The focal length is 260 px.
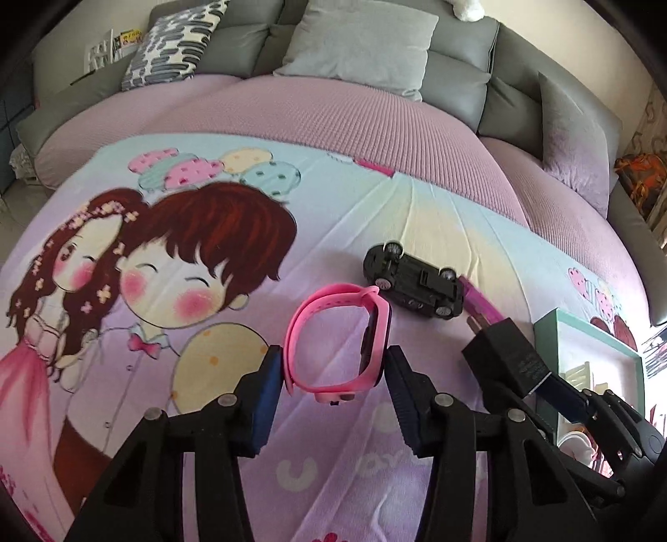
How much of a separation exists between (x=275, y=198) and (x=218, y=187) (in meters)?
0.06

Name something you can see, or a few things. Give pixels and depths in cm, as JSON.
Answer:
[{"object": "pink wristband", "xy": [337, 339], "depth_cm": 15.3}, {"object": "upturned black toy car", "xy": [413, 280], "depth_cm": 16.0}]

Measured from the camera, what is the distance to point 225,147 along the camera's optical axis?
25.2 cm

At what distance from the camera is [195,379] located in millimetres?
126

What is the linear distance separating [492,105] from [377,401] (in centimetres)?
94.6

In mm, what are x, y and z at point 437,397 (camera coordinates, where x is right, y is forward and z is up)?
(36, 77, -38)

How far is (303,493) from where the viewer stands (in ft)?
0.34

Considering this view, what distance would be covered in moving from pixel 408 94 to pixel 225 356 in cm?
71.4

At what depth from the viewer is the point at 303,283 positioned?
168mm

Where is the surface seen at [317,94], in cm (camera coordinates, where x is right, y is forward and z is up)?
(-3.1, 41.5, 39.2)

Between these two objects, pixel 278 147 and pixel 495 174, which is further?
pixel 495 174

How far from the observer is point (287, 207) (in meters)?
0.20

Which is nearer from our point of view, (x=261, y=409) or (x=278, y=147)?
(x=261, y=409)

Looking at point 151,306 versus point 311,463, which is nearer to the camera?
point 311,463

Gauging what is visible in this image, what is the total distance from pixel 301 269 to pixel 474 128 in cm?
85.1

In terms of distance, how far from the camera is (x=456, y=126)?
48.8 centimetres

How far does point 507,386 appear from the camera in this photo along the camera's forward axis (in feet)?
0.36

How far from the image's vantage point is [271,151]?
0.26 m
